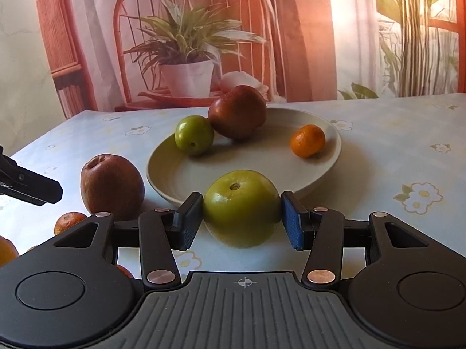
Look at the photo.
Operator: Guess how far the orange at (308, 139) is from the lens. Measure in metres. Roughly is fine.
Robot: It's about 0.26 m away.
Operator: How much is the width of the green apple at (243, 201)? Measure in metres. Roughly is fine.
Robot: Something like 0.04 m.
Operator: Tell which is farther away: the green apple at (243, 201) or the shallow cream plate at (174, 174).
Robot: It would be the shallow cream plate.
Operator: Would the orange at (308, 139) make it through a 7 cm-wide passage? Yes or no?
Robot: yes
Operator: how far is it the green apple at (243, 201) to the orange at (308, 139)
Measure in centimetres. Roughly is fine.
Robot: approx 15 cm
